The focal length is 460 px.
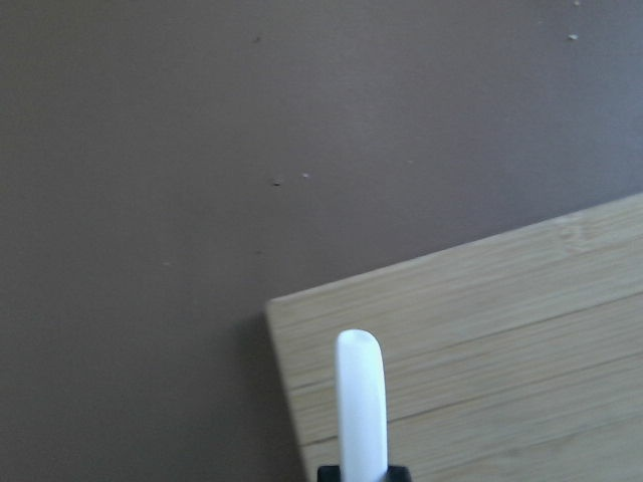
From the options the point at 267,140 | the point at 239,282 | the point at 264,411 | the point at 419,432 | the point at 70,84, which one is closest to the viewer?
the point at 419,432

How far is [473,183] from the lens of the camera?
0.785 feet

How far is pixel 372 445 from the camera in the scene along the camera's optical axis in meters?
0.135

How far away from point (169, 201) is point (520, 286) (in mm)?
184

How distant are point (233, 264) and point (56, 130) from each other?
14.3cm

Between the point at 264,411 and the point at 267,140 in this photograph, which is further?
the point at 267,140

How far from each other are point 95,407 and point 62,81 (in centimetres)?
19.7

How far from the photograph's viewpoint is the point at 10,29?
0.306 m

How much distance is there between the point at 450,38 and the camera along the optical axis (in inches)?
10.48

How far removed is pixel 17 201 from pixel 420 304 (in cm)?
23.3

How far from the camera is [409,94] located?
0.259 m

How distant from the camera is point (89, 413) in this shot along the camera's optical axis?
22.7cm

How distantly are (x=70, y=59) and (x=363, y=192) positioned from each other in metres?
0.207

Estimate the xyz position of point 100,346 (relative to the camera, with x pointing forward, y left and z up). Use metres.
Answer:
(0.236, 0.113, -0.055)

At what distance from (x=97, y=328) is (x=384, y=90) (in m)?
0.200

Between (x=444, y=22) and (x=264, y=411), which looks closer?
(x=264, y=411)

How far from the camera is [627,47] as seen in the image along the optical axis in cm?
25.2

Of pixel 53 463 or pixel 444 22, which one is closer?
pixel 53 463

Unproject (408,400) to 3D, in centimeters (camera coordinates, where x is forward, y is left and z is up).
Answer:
(19.5, -3.6, -6.8)

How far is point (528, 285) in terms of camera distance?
0.204 metres

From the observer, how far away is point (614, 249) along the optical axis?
8.04 inches

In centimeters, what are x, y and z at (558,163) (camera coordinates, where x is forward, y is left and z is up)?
(23.7, -12.0, 3.9)

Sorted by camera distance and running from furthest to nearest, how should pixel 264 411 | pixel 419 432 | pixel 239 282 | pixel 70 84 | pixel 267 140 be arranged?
pixel 70 84 → pixel 267 140 → pixel 239 282 → pixel 264 411 → pixel 419 432
